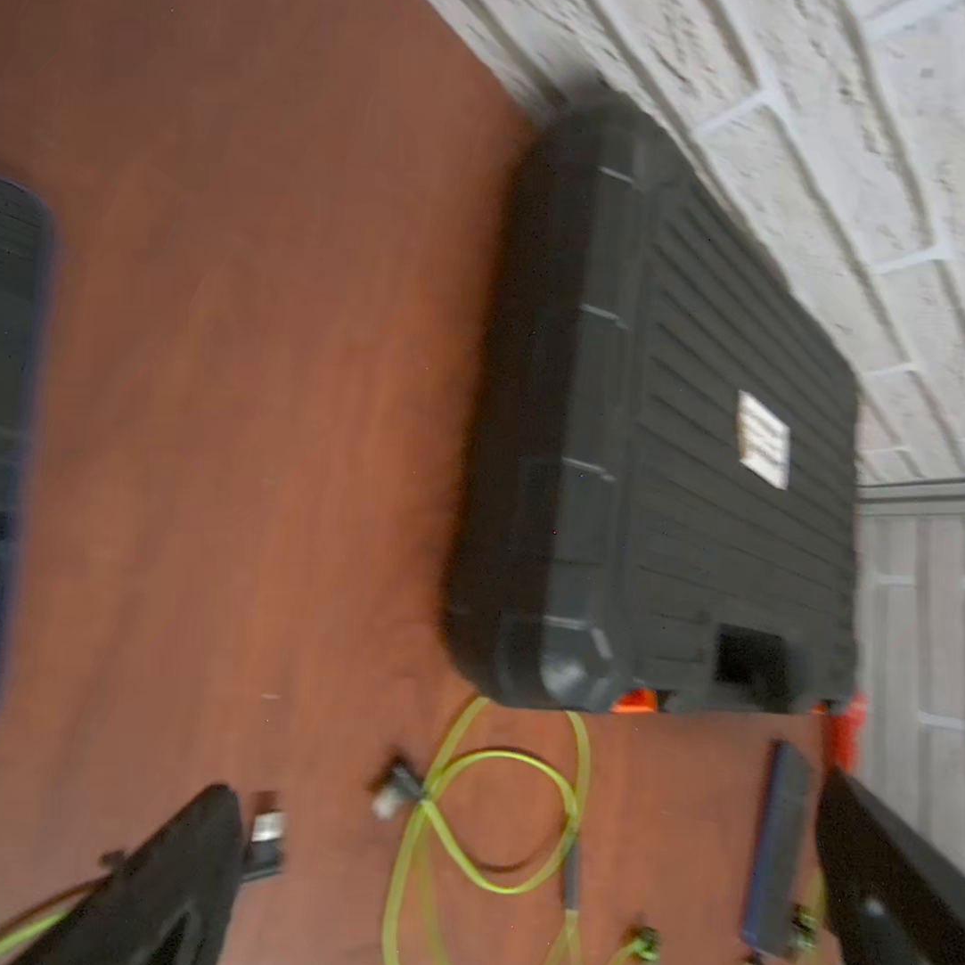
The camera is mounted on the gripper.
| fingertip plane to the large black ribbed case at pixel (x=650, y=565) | 15.5 centimetres |
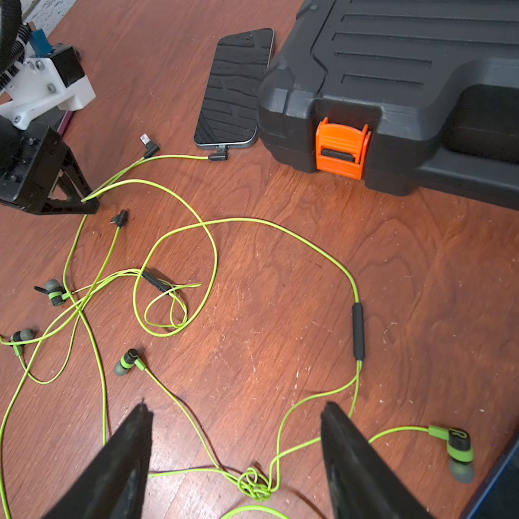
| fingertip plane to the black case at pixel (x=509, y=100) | 11.9 centimetres |
